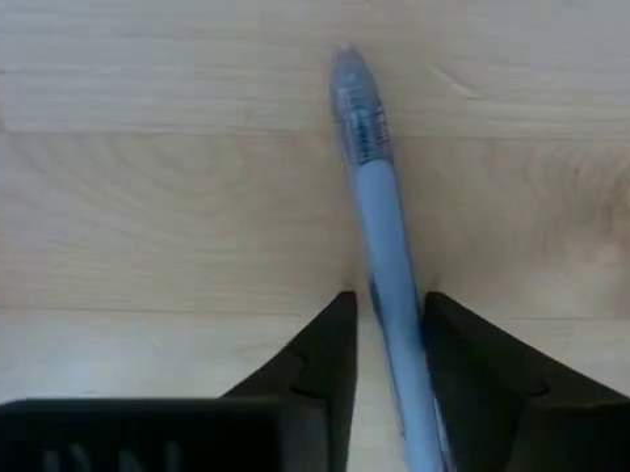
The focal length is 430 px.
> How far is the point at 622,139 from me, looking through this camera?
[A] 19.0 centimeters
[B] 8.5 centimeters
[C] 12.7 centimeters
B
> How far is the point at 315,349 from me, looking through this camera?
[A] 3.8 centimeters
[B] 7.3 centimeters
B
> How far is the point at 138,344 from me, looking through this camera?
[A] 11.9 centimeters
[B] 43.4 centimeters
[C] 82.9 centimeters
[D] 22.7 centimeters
A
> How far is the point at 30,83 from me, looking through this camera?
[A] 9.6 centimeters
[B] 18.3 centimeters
A
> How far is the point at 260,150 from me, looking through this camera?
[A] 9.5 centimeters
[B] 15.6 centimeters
A
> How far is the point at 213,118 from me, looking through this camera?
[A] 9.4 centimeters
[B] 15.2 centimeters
A
